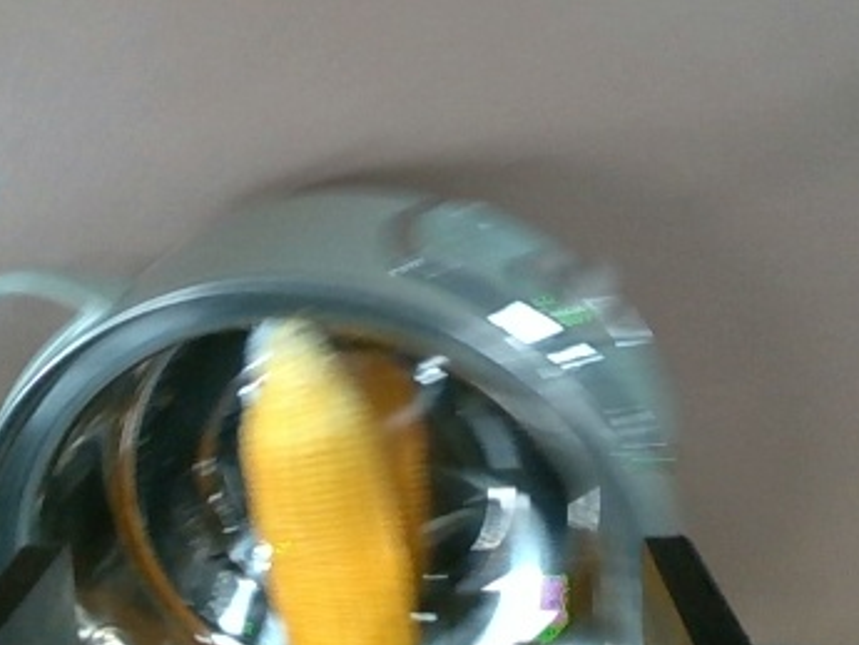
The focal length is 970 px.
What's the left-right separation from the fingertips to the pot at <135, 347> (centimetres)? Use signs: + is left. 7.9
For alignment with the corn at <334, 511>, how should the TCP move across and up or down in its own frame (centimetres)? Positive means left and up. [1.9, -6.3]
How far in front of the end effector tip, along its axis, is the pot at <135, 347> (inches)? 5.4
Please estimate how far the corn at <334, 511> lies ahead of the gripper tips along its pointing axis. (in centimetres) 15.3
